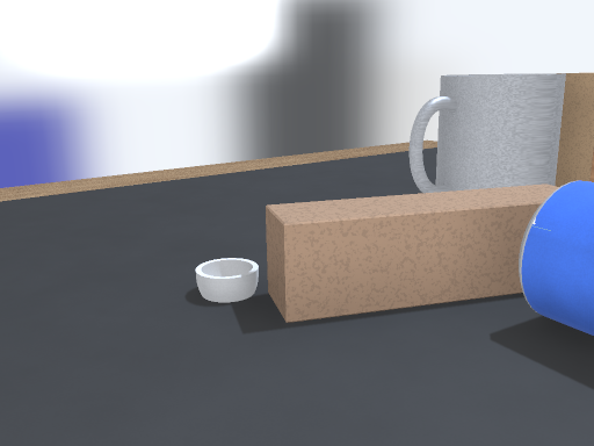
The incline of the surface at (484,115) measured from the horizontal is 90°.
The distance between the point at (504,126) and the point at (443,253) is 16 cm.
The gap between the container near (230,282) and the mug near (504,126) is 16 cm.
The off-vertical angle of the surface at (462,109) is 2°.
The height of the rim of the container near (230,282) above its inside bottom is 1 cm.
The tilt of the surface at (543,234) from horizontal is 64°.
